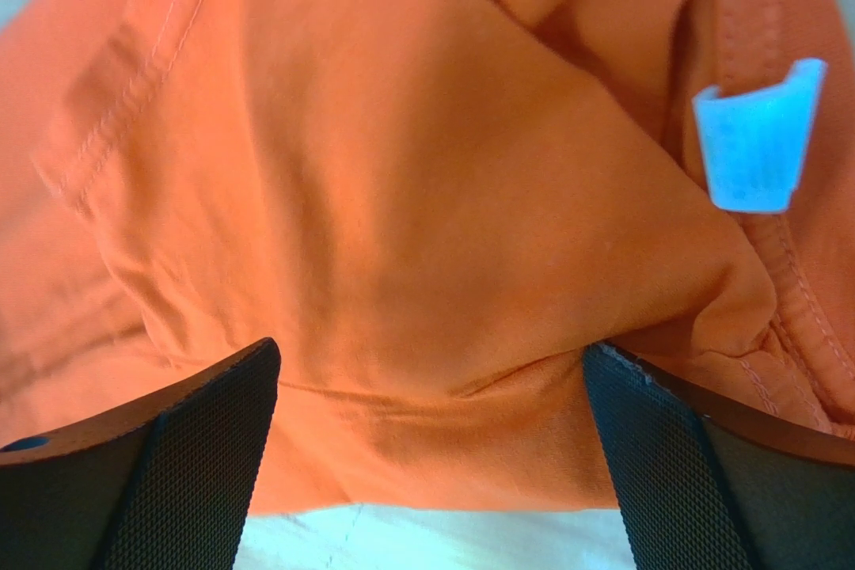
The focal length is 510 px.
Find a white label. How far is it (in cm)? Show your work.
Position in the image: (758, 137)
Opposite edges: (760, 89), (781, 212)
Apparent span = √((781 − 760)² + (212 − 89)²) = 125 px
Actual span ≈ 2.8 cm
Distance from the camera = focal length × actual span ÷ apparent span = 510 × 2.8 ÷ 125 = 11.4 cm
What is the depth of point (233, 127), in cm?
16.6
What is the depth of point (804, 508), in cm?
6.0
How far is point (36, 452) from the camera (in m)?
0.068
